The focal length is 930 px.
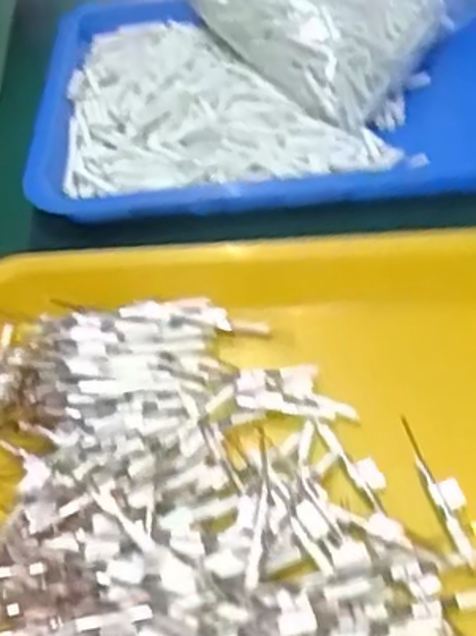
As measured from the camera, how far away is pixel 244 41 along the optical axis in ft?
2.021

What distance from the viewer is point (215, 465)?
0.427 metres

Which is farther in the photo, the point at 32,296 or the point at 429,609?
the point at 32,296

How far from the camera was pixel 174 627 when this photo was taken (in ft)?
1.131

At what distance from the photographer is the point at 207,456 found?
43.0cm

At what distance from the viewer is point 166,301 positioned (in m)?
0.496

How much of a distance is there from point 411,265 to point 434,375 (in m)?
0.068

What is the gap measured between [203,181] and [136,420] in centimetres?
19.0

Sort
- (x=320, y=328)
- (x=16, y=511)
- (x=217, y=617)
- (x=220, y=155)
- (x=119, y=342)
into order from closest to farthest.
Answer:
(x=217, y=617), (x=16, y=511), (x=119, y=342), (x=320, y=328), (x=220, y=155)

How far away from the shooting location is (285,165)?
1.883ft

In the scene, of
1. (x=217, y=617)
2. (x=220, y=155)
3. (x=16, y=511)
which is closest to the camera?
(x=217, y=617)

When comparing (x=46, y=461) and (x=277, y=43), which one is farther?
(x=277, y=43)

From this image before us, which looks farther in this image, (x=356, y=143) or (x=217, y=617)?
(x=356, y=143)

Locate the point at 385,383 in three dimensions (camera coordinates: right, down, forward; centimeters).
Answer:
(8.1, 3.6, 52.3)

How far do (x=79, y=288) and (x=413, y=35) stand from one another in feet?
0.949

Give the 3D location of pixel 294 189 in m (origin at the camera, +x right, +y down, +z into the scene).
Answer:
(0.033, -0.076, 0.551)

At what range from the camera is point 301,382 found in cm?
45.4

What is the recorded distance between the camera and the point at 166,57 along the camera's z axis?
2.112 ft

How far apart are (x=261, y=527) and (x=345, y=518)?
0.038 meters

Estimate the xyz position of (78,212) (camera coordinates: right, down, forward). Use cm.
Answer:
(-9.4, -6.2, 54.5)

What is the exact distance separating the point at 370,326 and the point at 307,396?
7.7 cm

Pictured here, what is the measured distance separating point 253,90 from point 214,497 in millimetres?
308

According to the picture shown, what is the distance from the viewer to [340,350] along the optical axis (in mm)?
519
